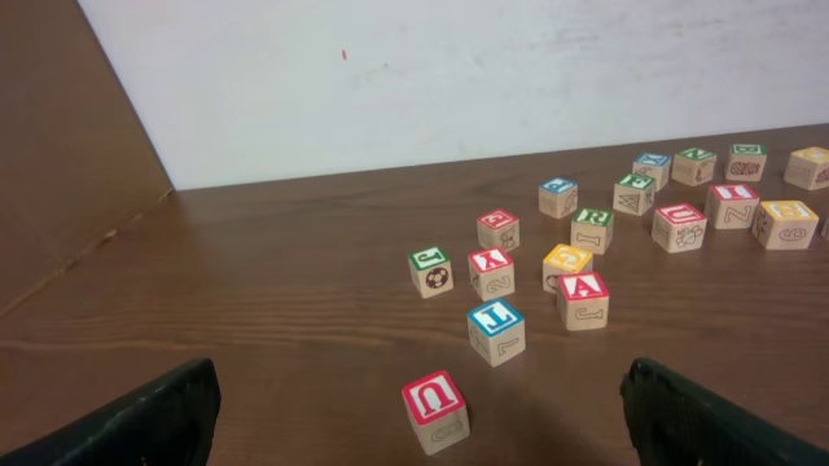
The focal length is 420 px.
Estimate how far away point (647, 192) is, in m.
0.41
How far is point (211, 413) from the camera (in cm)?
9.3
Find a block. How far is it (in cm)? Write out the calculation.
Position in the image: (435, 403)
Edge pixels: (411, 423), (462, 399)
Apparent size = sqrt((462 - 411)^2 + (423 - 399)^2) = 56 px
Actual size: about 3.2 cm
Depth = focal length * actual size / apparent size = 420 * 3.2 / 56 = 24.0 cm
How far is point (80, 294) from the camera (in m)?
0.47
